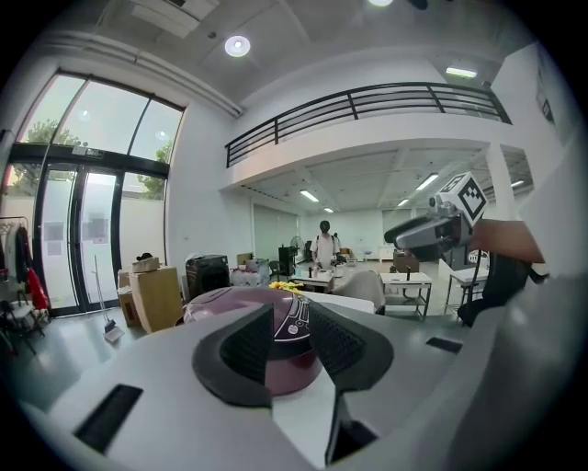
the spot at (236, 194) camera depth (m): 3.65
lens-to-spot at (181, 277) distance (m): 2.20
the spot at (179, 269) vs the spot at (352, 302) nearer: spot at (352, 302)
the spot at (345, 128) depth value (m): 1.70
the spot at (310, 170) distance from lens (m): 2.95
